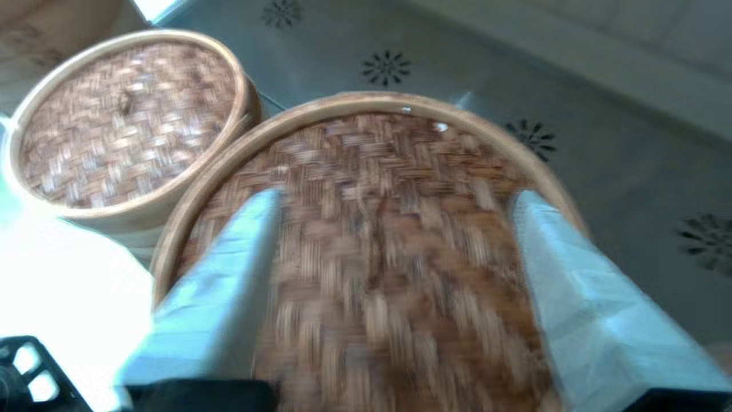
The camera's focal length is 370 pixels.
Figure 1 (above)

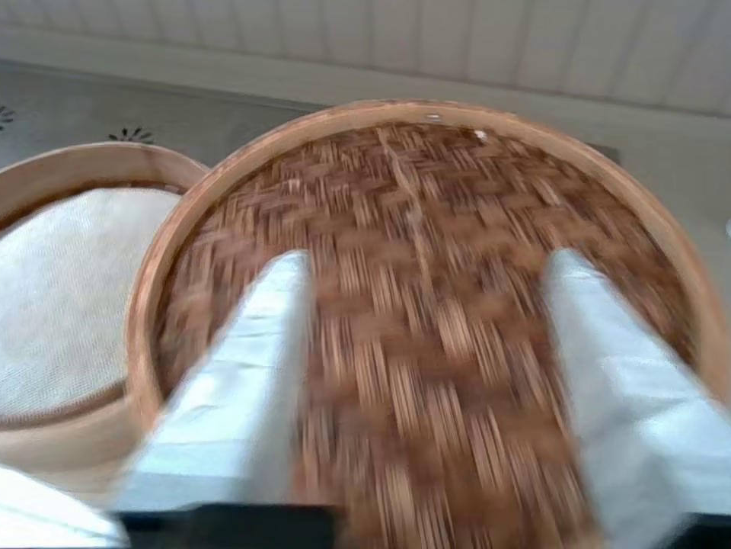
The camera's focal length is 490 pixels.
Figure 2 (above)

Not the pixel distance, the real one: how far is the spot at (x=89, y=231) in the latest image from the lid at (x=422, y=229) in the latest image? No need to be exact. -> ~0.34 m
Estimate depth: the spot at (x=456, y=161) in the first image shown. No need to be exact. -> ~0.27 m
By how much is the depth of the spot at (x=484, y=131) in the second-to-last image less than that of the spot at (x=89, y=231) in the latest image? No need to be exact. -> 0.18 m
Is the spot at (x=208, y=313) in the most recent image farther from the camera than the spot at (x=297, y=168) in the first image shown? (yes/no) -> No
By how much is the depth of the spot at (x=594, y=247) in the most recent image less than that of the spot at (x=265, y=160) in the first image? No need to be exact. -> 0.04 m
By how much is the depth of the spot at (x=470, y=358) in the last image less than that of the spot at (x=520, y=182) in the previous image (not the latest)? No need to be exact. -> 0.05 m
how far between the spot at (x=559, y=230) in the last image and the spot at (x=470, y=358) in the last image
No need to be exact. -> ~0.09 m
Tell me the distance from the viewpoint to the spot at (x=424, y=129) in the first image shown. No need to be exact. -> ~0.29 m
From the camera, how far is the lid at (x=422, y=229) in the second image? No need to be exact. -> ~0.25 m
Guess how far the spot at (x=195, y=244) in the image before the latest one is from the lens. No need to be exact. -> ~0.26 m
